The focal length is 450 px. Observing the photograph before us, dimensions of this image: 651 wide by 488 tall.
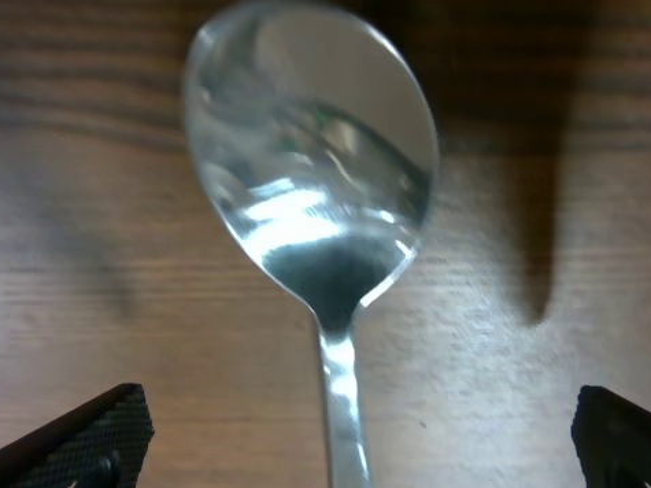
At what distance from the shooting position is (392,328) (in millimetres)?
108

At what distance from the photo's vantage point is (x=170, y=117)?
0.282 feet

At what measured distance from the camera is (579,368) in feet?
0.360

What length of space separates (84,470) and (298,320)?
0.050 metres

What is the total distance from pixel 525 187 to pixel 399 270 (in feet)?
0.100

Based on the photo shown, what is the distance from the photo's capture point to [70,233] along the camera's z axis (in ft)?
0.332

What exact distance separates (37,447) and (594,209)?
0.350ft

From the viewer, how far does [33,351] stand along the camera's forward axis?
0.398ft

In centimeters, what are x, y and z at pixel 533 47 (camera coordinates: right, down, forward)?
(3.6, -3.4, 7.4)

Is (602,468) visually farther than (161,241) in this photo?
No

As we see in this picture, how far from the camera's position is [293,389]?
0.121 m

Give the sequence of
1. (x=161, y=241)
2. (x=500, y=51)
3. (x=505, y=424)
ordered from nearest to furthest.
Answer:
1. (x=500, y=51)
2. (x=161, y=241)
3. (x=505, y=424)

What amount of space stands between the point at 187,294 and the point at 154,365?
2.7 cm

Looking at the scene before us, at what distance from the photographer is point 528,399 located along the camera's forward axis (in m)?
0.117

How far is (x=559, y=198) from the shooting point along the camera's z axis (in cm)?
8.7

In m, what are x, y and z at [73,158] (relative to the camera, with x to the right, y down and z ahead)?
(-0.050, -0.017, 0.092)

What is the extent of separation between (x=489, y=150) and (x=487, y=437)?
0.286ft

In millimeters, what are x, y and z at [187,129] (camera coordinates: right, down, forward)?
(-24, -20, 81)

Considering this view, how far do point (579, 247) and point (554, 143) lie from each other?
0.025 metres

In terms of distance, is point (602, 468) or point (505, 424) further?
point (505, 424)

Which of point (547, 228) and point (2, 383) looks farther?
point (2, 383)

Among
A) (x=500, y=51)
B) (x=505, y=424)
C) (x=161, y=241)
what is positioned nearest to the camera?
(x=500, y=51)

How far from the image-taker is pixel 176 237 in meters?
0.100
